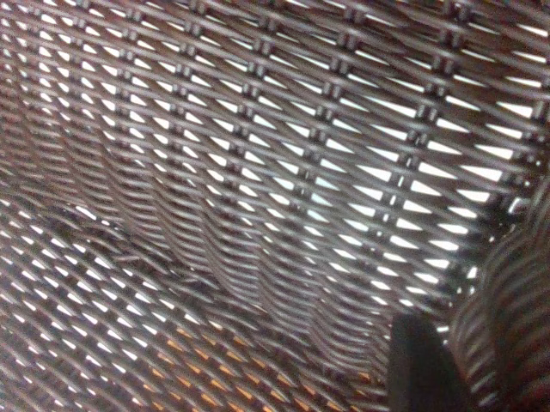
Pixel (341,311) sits 8 in from the camera.
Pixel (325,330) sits 8 in from the camera.
